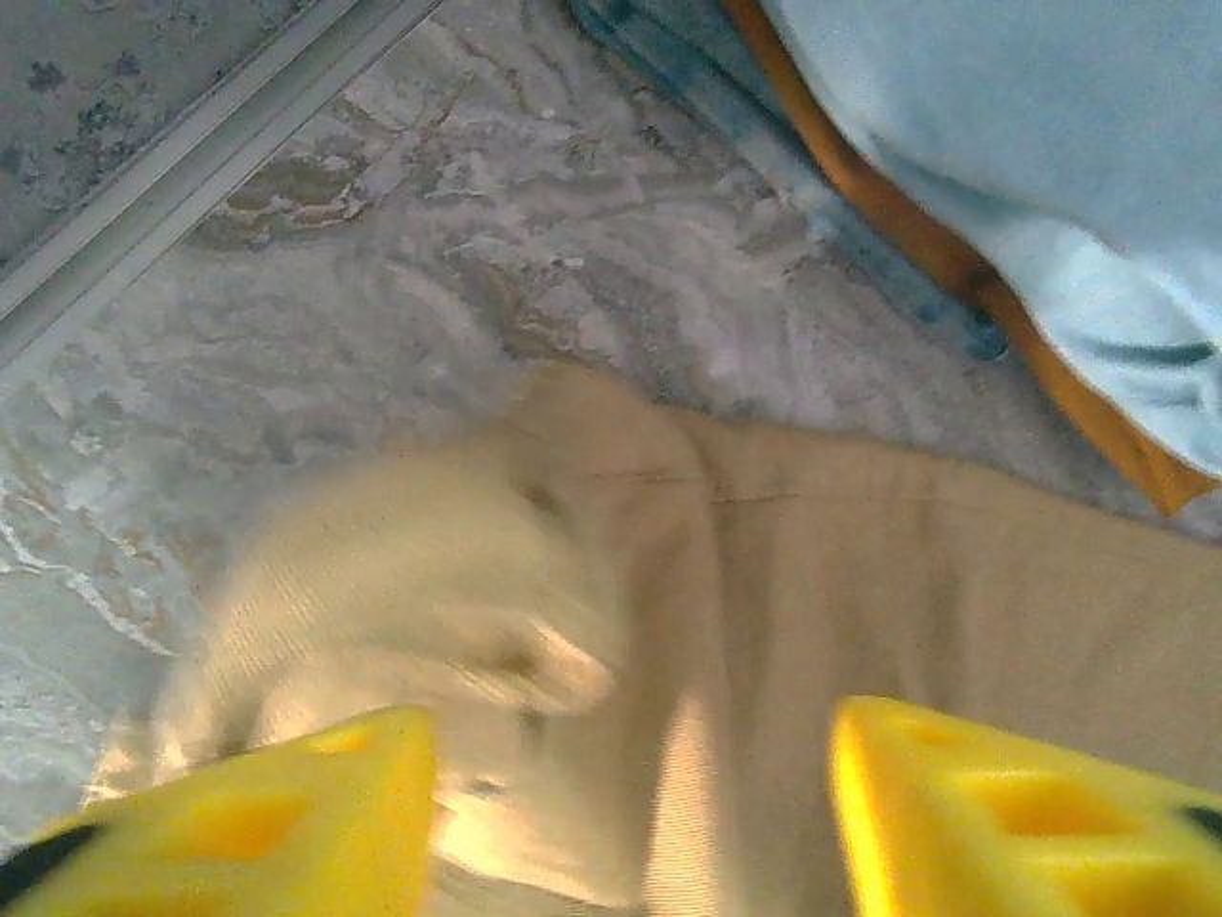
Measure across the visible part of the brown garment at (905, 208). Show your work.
Physical size ≈ 26.2 cm
Edges: (747, 43), (1188, 502)
Size in the image = √((1188 − 747)² + (502 − 43)²) = 637 px
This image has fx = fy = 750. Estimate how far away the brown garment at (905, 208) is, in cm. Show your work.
Distance from the camera = focal length × physical size / size in the image = 750 × 26.2 / 637 = 30.8 cm
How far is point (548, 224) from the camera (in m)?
0.30
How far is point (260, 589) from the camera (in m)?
0.22
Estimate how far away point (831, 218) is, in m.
0.31
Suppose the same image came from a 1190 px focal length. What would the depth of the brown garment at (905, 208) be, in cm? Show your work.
Distance from the camera = focal length × physical size / size in the image = 1190 × 26.2 / 637 = 48.9 cm
